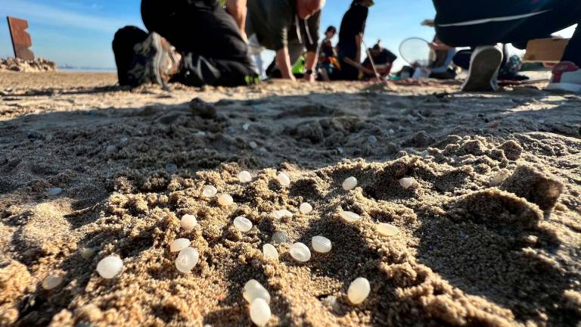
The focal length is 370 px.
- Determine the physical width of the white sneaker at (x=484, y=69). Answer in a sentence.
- To fit around the white sneaker at (x=484, y=69), the fingers should spread 12cm.
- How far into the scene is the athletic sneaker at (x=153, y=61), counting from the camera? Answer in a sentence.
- By my estimate, the athletic sneaker at (x=153, y=61) is 157cm from the camera.
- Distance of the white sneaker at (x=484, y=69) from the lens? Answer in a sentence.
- In camera coordinates, the white sneaker at (x=484, y=69) has a depth of 145cm.
